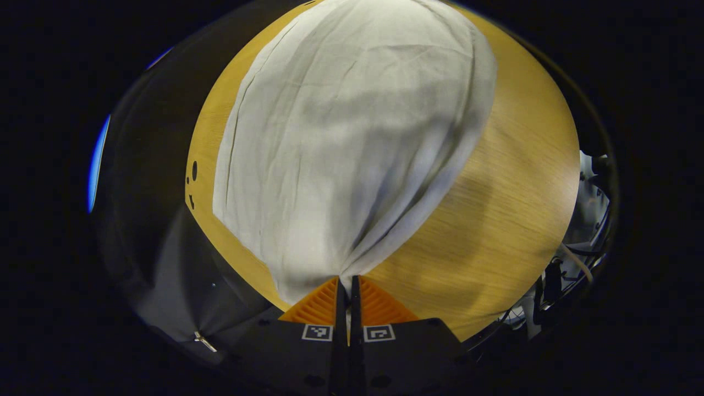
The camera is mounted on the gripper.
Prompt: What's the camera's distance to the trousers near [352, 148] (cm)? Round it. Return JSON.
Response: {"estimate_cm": 12}

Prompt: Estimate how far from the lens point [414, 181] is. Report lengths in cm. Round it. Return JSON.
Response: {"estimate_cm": 11}

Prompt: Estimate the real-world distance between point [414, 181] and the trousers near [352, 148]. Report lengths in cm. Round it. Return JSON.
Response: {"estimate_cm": 5}

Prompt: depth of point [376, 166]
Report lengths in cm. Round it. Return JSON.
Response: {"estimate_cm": 12}

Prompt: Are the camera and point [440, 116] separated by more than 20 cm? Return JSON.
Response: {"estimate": false}

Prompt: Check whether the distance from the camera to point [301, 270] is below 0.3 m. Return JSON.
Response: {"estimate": true}

